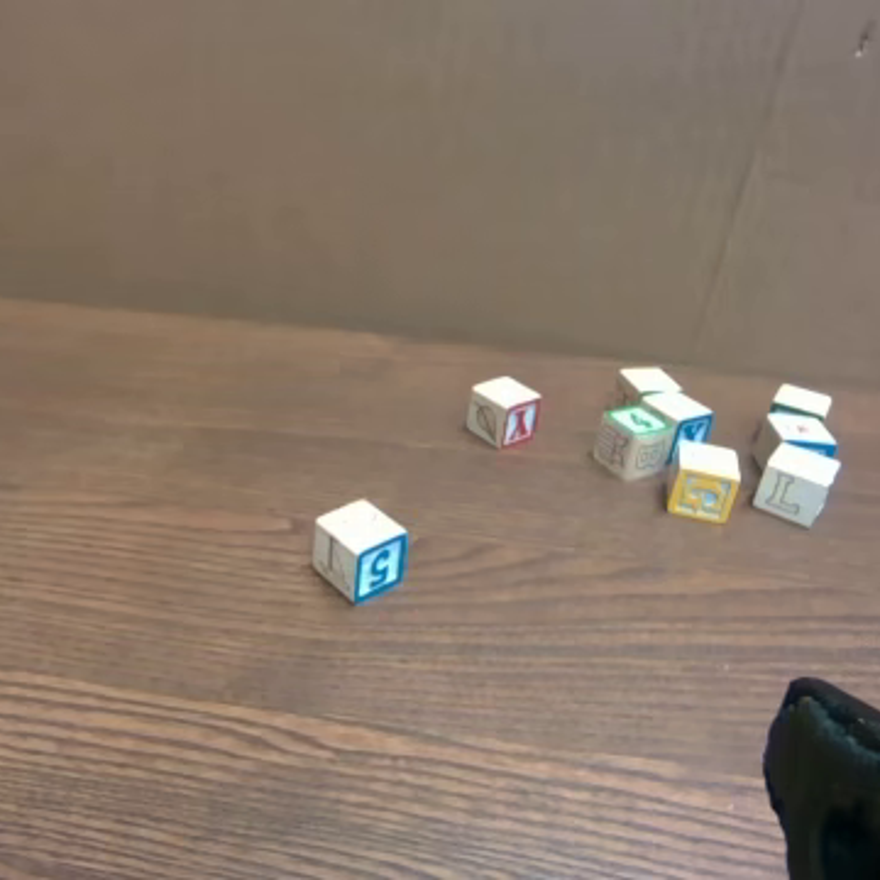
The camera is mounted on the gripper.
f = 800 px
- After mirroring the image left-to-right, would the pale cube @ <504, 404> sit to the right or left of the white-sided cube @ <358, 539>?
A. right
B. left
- B.
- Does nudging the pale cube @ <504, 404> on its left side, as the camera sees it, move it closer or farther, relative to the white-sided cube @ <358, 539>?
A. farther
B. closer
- A.
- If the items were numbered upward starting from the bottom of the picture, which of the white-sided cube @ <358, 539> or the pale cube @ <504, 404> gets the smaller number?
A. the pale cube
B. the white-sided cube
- B.
